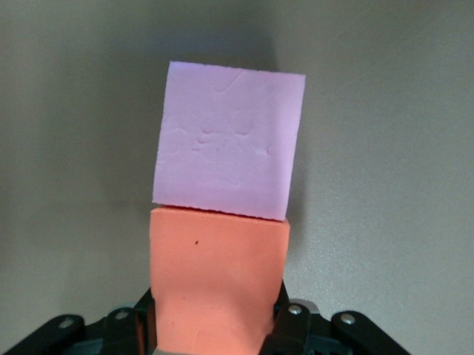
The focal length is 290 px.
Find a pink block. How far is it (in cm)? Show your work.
Pixel: (231, 122)
Edge pixels: (218, 210), (237, 69)
Span in the image = √((237 − 218)² + (210 − 69)²) = 142 px
Actual span ≈ 6.1 cm
Distance = focal length × actual span / span in the image = 290 × 6.1 / 142 = 12.5 cm
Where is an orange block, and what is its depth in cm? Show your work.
Pixel: (218, 262)
Edge pixels: (151, 277), (278, 290)
Span in the image = √((278 − 151)² + (290 − 277)²) = 128 px
Actual span ≈ 5.5 cm
Distance = focal length × actual span / span in the image = 290 × 5.5 / 128 = 12.5 cm
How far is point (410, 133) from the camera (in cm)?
17.3
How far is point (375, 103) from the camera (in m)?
0.174
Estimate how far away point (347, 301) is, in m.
0.180
